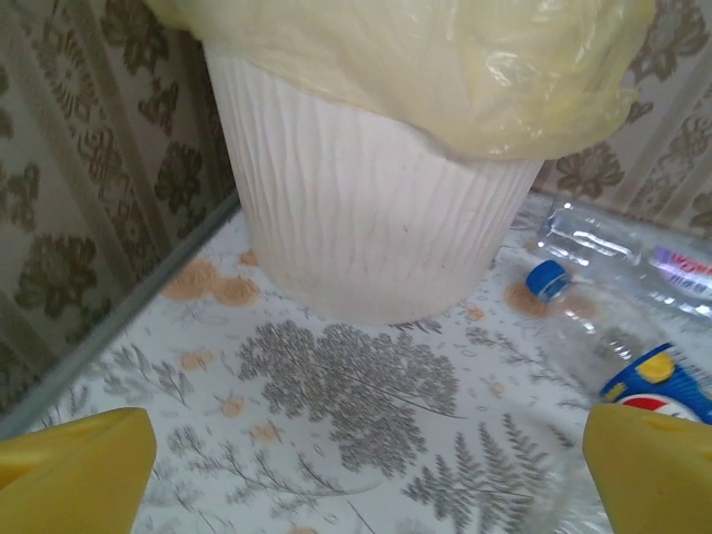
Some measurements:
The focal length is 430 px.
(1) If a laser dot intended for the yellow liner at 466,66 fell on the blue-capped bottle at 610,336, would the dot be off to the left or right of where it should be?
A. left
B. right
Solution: B.
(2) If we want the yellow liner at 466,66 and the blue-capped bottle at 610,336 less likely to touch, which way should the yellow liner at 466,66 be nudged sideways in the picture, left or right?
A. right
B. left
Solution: B.
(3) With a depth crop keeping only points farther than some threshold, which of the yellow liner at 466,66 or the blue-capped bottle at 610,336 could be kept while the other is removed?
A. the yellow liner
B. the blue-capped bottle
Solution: B.
